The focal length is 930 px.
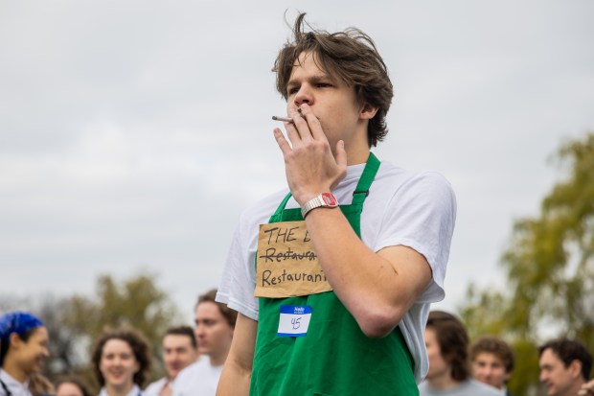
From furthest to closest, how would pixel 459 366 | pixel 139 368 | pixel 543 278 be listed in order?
pixel 543 278
pixel 139 368
pixel 459 366

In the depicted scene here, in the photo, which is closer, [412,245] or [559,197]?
[412,245]

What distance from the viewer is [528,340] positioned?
3038cm

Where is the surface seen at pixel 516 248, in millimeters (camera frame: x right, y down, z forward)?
(7452, 1721, 31547)

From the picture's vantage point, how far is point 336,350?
3016mm

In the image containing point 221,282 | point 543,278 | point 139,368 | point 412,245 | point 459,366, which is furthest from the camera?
point 543,278

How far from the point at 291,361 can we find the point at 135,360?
7.51m

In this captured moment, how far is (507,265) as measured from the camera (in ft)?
103

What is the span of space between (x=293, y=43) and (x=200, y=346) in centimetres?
588

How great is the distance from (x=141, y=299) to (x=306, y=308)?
2116 inches

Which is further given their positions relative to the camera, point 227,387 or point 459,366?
point 459,366

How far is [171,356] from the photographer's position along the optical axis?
11688mm

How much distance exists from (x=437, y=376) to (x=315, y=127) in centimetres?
579

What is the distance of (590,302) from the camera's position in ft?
95.7

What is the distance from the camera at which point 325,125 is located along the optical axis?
130 inches

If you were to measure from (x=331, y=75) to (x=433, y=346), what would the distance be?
18.6 feet

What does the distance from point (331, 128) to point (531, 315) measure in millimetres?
28324

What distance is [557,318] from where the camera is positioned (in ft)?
97.0

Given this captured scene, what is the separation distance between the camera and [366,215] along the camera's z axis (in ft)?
10.6

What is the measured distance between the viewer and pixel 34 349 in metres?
8.30

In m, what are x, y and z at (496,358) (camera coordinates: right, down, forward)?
(2.26, 1.81, 10.52)

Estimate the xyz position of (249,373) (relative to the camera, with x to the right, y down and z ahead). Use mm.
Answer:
(-178, 660, 3502)

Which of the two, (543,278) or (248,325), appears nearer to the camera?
(248,325)
